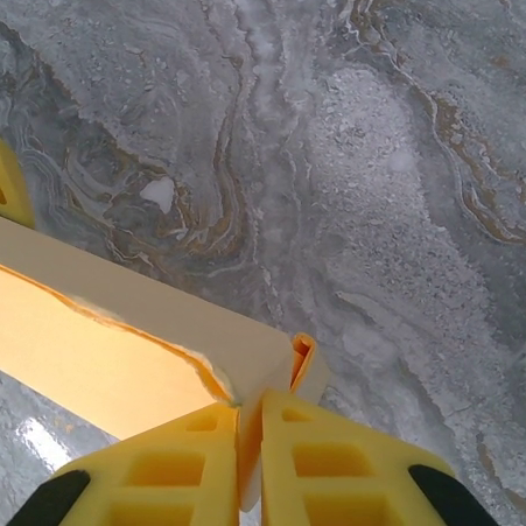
| wrist-cam end effector alignment to the box located at (42,315) (inches; use signs: + is right and down) | -2, 0 |
